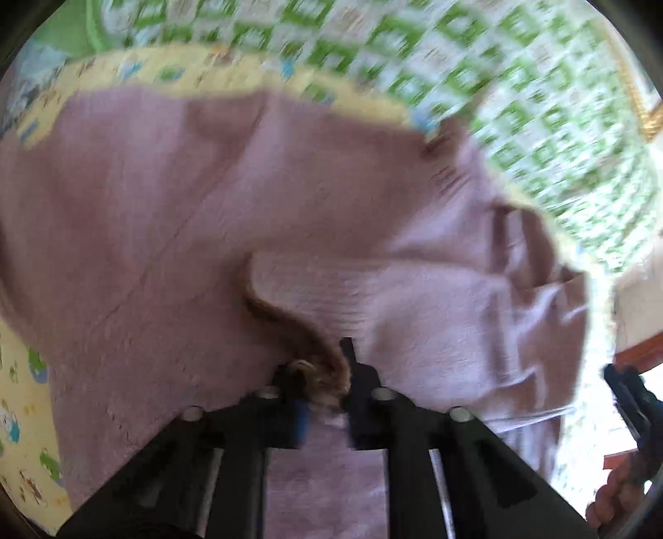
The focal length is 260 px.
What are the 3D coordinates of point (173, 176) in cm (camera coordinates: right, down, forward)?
(-8.8, -5.9, 12.1)

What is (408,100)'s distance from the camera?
0.205m

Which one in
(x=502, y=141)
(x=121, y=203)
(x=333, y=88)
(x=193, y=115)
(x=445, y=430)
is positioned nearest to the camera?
(x=445, y=430)

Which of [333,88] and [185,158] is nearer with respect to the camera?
[185,158]

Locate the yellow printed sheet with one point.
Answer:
(25, 415)

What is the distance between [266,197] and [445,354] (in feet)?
0.477

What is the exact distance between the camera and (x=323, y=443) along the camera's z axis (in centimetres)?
11.2

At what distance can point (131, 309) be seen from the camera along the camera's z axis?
0.105 meters

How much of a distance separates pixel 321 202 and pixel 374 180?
0.046m

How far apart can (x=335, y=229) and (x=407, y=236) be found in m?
0.049

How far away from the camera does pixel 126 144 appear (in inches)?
4.32

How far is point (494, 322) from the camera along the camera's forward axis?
0.542 ft

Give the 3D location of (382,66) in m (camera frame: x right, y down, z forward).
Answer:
(0.052, -0.199, 0.176)

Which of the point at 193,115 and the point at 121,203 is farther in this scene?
the point at 193,115

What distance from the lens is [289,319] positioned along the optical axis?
0.404 ft

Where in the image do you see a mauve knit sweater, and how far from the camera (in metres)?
(174, 216), 0.119 metres

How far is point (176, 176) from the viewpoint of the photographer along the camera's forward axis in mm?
121

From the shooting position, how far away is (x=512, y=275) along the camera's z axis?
0.633 ft

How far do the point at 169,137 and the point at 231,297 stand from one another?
0.362ft
